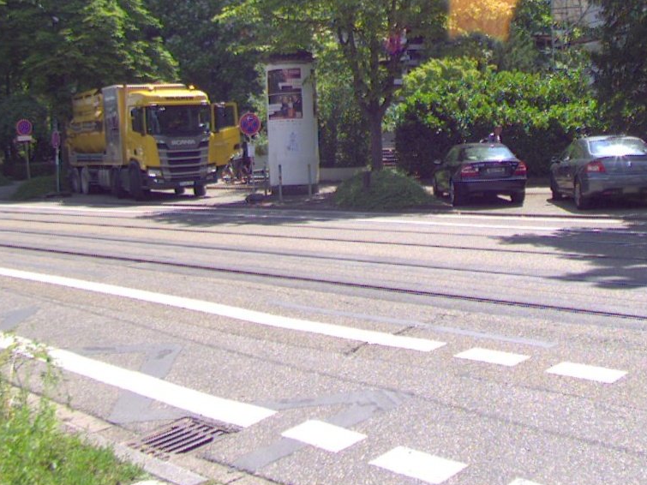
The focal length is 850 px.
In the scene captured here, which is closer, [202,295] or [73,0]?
[202,295]

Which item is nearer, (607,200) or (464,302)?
(464,302)

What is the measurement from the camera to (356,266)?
9762 mm

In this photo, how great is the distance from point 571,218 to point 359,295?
7577mm

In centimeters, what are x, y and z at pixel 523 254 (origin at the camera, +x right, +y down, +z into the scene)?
(237, 14, 1004)

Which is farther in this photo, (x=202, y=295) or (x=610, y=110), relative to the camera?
(x=610, y=110)

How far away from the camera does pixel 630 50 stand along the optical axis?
70.5 ft

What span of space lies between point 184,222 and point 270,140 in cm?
917

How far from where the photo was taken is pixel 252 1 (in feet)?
79.4

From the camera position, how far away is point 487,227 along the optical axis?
13.5 metres

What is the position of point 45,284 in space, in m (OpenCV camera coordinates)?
(-3.17, 0.44, 9.90)

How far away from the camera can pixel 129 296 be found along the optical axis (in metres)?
8.93

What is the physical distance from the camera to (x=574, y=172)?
17.7m

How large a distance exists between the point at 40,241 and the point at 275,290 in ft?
24.1

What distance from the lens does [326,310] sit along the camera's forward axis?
768cm

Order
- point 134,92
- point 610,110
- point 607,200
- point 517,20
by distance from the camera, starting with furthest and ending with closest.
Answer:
point 517,20, point 134,92, point 610,110, point 607,200

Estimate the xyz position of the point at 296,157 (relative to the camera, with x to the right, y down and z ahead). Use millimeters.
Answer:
(-801, -2466, 25476)

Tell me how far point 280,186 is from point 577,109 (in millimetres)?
9094

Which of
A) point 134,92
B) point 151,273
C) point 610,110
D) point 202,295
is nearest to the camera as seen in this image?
point 202,295

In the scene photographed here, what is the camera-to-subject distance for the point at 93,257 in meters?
12.0

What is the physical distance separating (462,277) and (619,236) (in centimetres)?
383

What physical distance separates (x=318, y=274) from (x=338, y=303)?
1621 millimetres

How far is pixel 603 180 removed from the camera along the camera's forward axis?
16.5 metres
